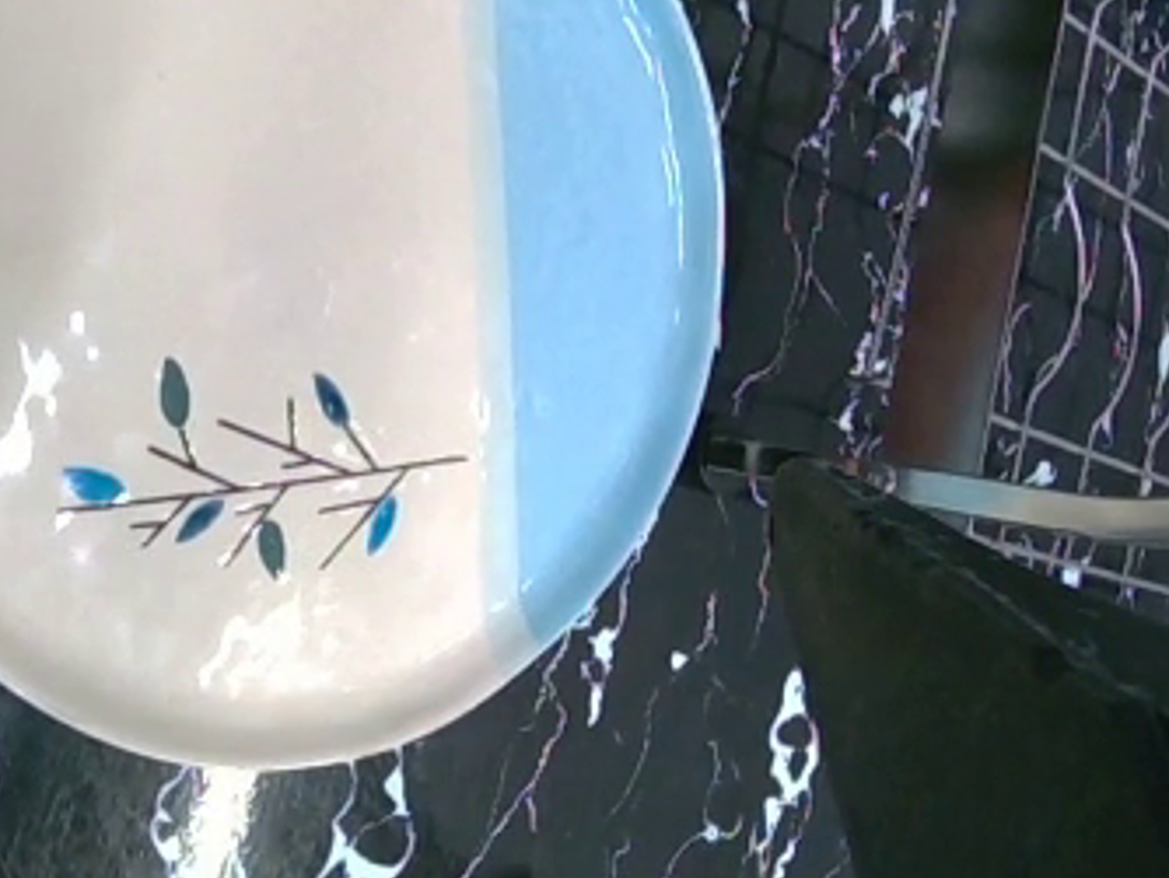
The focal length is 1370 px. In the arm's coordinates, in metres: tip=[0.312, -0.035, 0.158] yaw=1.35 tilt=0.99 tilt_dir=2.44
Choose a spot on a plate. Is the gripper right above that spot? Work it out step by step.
Plate: at (264, 176)
Going straight down, the gripper lands at: (13, 389)
Error right in the picture ≈ 0.050 m
Error up in the picture ≈ 0.040 m
Picture right, in the arm's axes = (cos(yaw), sin(yaw)) = (cos(1.35), sin(1.35)) = (0.219, 0.976)
Picture up, in the arm's axes = (-sin(yaw), cos(yaw)) = (-0.976, 0.219)
Move = error right · picture right + error up · picture up = 0.050 · (0.219, 0.976) + 0.040 · (-0.976, 0.219) = (-0.028, 0.058) m
Target = tip + move = (0.312, -0.035) + (-0.028, 0.058) = (0.284, 0.023) m
Distance to move = √((-0.028)² + 0.058²) = 0.064 m
Lined up (within 0.02 m)? 0.064 ≥ 0.02, so no
